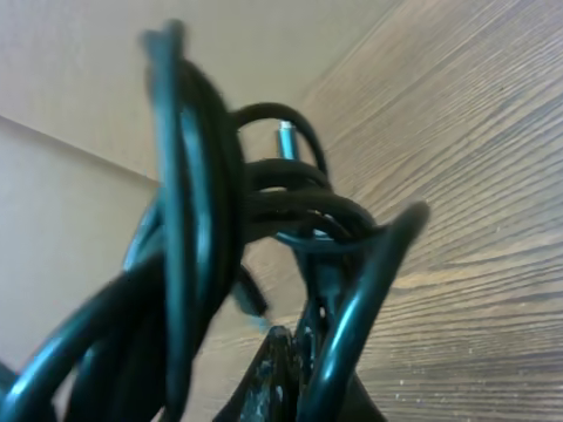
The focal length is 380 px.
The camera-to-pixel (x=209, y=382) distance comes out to 0.575 meters.
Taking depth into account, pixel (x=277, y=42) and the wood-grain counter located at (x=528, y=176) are 0.427 meters apart.
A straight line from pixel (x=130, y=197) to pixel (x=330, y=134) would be 0.651 meters long.
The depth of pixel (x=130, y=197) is 0.991 meters.
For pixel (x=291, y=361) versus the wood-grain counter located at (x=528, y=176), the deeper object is the wood-grain counter located at (x=528, y=176).
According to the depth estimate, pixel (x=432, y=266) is 0.302 meters from the camera.
